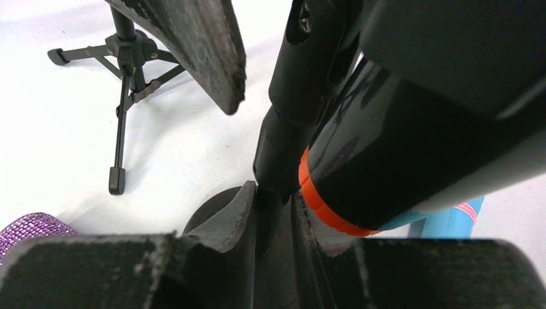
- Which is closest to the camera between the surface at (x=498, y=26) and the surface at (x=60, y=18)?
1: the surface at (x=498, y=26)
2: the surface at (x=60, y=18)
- 1
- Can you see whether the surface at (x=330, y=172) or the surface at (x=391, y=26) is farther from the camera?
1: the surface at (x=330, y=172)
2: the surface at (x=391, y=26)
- 1
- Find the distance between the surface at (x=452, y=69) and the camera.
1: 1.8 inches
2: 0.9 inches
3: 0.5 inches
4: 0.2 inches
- 1
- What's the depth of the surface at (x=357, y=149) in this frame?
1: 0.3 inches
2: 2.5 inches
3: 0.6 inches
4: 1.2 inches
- 2
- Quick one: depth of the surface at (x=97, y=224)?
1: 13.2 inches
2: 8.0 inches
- 2
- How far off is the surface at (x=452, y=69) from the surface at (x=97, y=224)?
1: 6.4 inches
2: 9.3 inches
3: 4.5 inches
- 2
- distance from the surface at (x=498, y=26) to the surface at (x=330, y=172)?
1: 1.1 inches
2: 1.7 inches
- 2
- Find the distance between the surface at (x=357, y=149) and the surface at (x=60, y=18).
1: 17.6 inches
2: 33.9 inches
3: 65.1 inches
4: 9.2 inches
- 1
